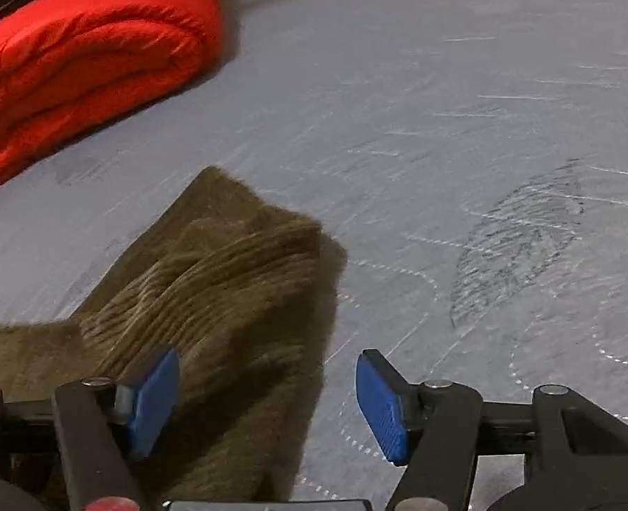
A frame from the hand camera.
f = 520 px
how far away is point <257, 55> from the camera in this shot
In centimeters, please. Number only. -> 79.2
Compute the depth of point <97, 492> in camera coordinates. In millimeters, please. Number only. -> 60
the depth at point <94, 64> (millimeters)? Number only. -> 752
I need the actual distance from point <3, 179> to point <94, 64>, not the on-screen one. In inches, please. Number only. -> 13.5
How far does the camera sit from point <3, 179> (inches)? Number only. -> 35.6
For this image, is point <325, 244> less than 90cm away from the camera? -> Yes
